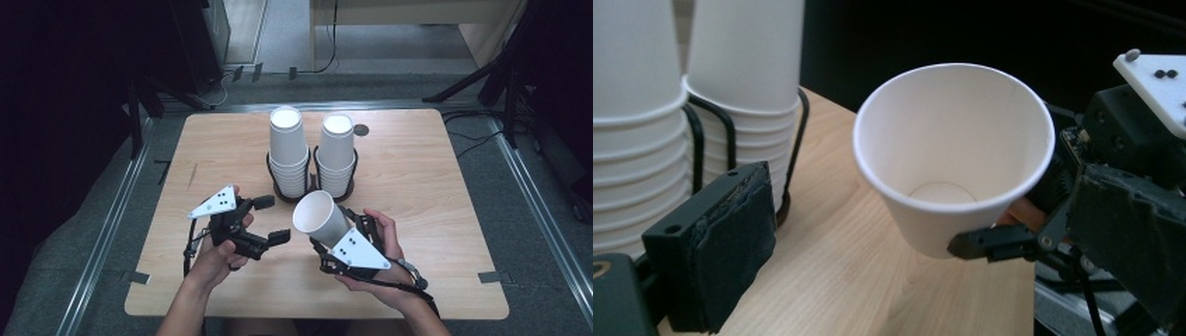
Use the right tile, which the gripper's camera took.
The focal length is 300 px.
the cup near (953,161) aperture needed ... 3.5 inches
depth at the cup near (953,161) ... 7.6 inches
